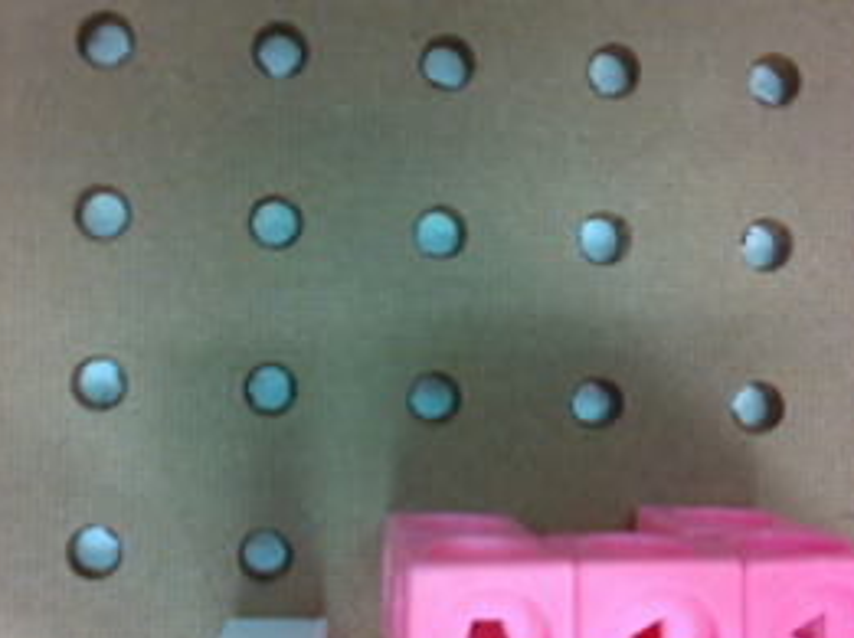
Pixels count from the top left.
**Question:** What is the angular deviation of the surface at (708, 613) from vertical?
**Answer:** 76°

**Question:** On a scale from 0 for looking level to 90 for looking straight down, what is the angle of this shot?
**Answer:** 83°

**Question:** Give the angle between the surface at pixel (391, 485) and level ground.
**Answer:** 0°

